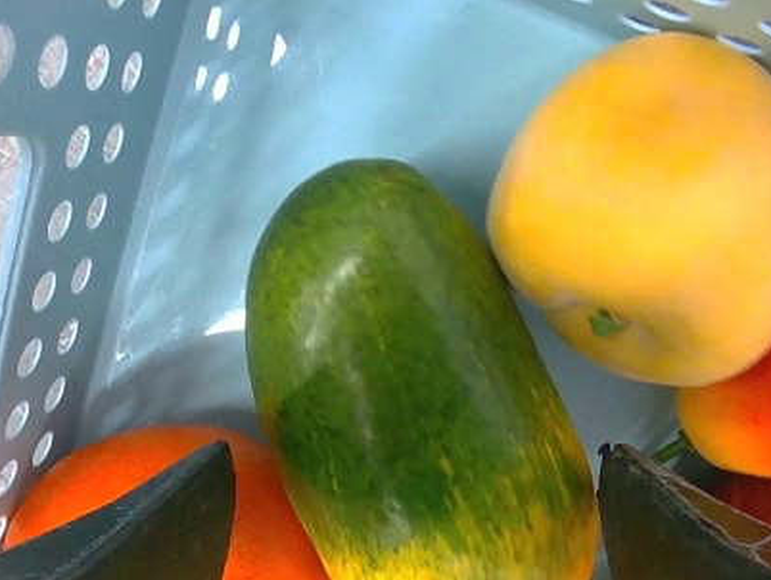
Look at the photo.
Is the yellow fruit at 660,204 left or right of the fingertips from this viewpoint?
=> right
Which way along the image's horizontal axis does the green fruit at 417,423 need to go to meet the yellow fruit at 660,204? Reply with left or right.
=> right
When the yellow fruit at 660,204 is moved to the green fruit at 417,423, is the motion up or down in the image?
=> down
